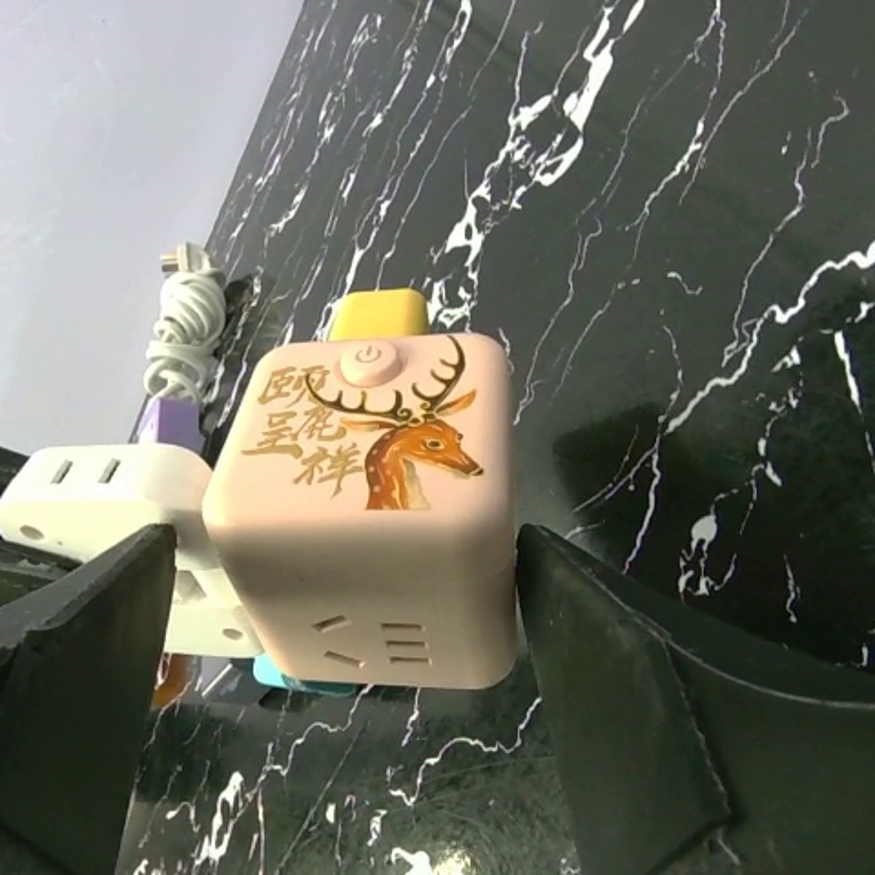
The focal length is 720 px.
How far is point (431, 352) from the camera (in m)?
0.144
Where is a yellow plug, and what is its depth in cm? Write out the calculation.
Location: (391, 310)
Opposite edges: (336, 317), (425, 311)
Apparent size = √((425 − 336)² + (317 − 311)²) = 89 px
Real size ≈ 2.4 cm
Distance from the camera = focal length × real size ÷ apparent size = 720 × 2.4 ÷ 89 = 19.4 cm
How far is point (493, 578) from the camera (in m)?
0.125
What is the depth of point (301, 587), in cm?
13.2
